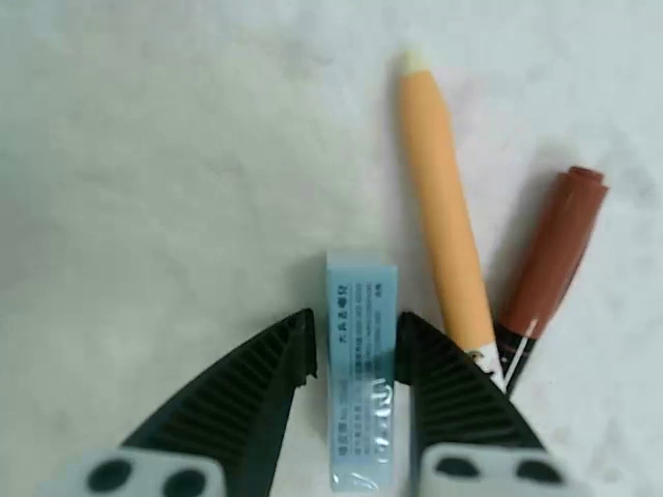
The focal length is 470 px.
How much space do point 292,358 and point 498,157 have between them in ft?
0.250

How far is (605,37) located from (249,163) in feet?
0.322

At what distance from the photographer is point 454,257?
12.7 centimetres

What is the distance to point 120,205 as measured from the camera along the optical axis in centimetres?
12.6

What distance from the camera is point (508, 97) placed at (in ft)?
0.404

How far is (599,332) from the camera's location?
5.46 inches

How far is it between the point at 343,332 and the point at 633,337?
8.9 centimetres

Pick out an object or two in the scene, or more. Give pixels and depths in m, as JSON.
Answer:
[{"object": "brown pen", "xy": [549, 259], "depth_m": 0.129}, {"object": "light blue eraser", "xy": [363, 393], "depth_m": 0.122}, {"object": "orange pencil", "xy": [442, 206], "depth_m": 0.124}]

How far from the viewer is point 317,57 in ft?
0.393

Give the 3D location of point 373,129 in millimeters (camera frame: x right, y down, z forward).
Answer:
(8, -32, 124)

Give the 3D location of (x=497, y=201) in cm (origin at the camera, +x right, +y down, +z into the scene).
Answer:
(4.3, -1.3, 13.0)

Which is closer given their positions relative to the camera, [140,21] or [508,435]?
[508,435]

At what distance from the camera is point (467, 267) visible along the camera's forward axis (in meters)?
0.127

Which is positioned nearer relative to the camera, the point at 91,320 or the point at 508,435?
the point at 508,435

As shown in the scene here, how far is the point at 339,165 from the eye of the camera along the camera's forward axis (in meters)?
0.126

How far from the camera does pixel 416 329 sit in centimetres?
12.2

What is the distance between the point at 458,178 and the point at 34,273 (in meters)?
0.119
